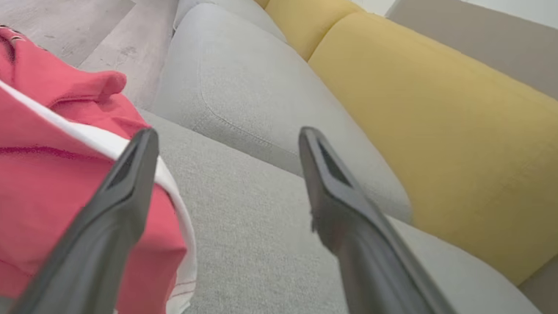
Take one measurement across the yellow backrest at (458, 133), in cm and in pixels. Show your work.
Physical span ≈ 40.9 cm
Edge pixels: (413, 212), (494, 70)
Span in pixels = √((494 - 413)² + (212 - 70)²) = 163 px
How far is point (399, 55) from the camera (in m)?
1.158
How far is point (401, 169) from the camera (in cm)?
91.9
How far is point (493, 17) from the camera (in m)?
1.276
